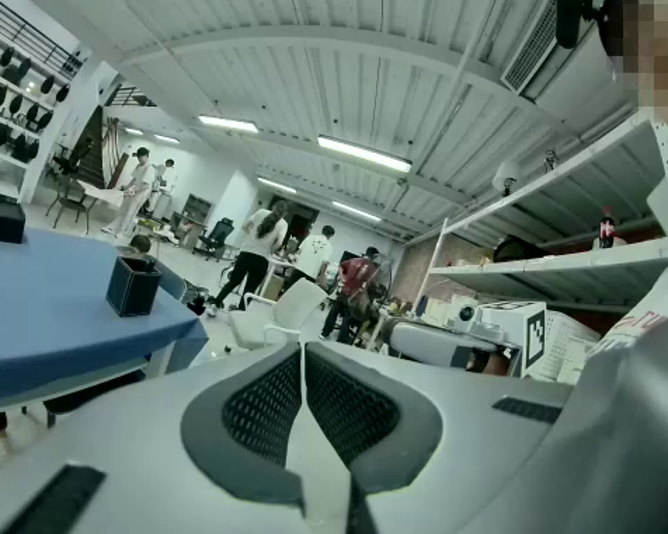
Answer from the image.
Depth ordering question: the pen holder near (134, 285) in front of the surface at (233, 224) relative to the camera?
yes

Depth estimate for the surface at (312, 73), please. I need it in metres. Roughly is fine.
about 1.72 m

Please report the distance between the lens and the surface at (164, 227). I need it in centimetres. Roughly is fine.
about 180 cm

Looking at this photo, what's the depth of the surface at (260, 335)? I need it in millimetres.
about 1492 mm

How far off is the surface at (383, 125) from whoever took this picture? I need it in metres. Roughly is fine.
about 2.28 m

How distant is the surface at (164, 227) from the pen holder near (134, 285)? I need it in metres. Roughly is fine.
about 2.03 m

